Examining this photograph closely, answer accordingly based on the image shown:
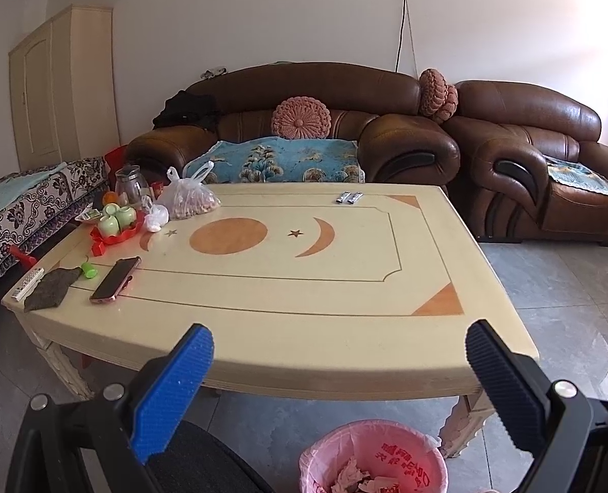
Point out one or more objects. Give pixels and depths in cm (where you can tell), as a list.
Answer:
- phone [116,279]: 61.8 cm
- dark cloth [51,294]
- remote [27,284]
- glass jug [130,186]
- cream table [291,278]: 62.7 cm
- pink-lined trash bin [374,482]: 54.9 cm

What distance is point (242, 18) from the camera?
6.091ft

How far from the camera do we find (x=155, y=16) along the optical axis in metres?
1.893

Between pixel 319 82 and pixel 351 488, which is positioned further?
pixel 319 82

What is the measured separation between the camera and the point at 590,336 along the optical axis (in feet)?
2.751

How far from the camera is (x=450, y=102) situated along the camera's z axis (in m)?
1.714

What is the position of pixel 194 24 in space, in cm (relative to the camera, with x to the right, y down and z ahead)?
(-92.2, -172.0, 191.1)

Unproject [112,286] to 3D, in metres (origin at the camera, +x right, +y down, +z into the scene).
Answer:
(-0.424, 0.089, 0.596)

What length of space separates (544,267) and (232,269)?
1499mm

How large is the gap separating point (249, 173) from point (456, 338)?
1277 millimetres

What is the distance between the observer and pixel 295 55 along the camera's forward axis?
77.02 inches

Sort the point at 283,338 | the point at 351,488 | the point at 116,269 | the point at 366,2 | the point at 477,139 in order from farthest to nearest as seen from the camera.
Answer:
the point at 366,2 → the point at 477,139 → the point at 116,269 → the point at 351,488 → the point at 283,338

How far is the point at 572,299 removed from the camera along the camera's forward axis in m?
1.035

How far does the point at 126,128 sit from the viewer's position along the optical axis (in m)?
2.465

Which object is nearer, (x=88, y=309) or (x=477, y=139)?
(x=88, y=309)

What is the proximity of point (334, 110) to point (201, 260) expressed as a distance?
4.946ft

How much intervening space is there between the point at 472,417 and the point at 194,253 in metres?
0.721

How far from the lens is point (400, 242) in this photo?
2.360 feet
